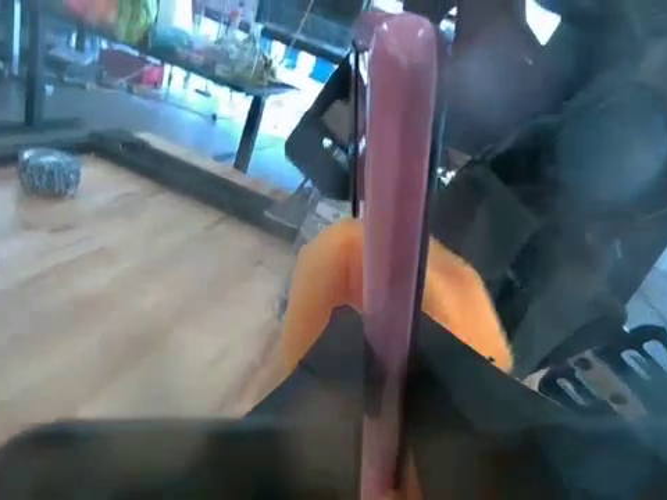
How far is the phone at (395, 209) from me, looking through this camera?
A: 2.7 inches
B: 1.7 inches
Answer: A
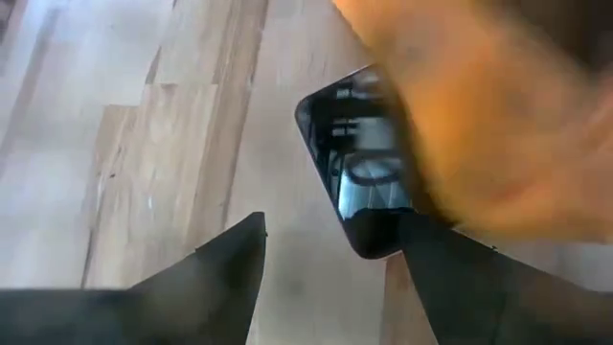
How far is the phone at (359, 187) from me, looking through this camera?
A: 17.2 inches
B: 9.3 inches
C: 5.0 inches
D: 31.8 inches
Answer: C
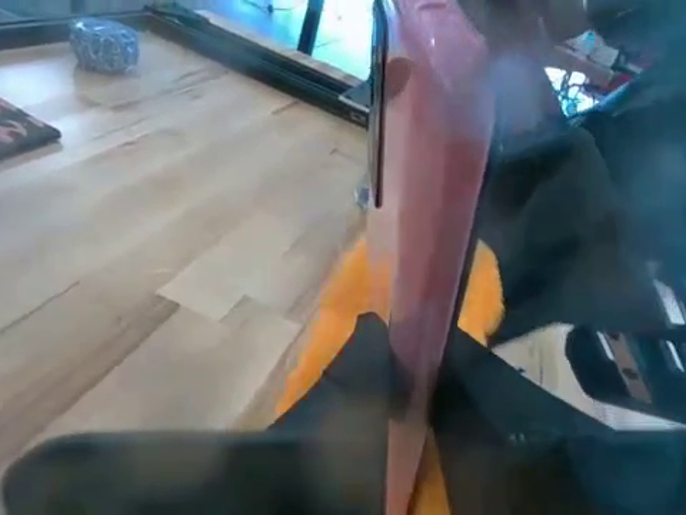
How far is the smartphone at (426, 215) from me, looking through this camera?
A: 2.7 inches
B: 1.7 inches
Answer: A
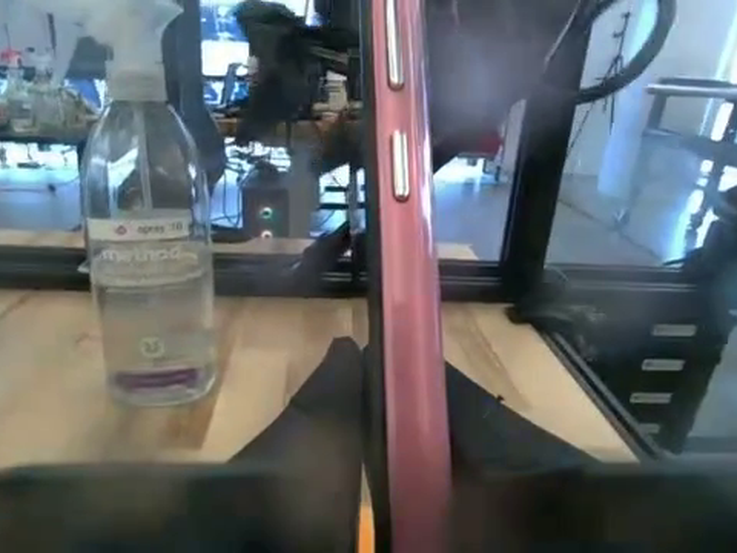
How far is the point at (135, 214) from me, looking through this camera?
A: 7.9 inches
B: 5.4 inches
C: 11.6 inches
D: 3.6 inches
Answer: C
